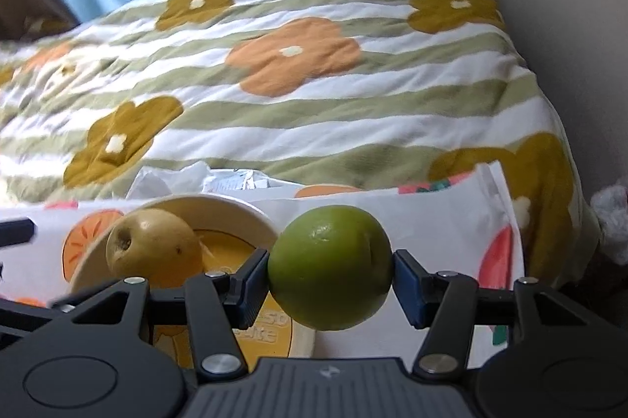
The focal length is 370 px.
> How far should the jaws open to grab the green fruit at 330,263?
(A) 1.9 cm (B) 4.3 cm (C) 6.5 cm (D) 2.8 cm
B
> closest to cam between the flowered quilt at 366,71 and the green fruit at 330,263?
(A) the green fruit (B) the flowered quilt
A
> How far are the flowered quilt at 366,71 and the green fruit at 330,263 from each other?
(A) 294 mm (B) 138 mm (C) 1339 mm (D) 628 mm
D
